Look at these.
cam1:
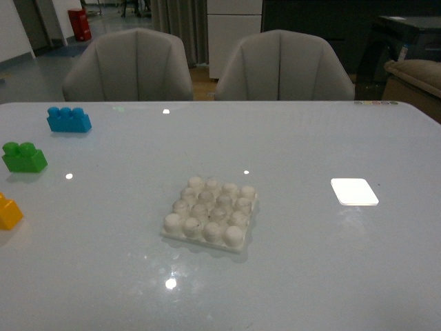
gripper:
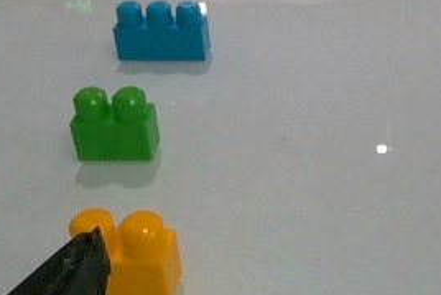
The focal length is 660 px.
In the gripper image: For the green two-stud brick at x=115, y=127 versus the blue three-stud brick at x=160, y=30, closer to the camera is the green two-stud brick.
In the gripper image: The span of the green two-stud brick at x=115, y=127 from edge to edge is 2.7 inches.
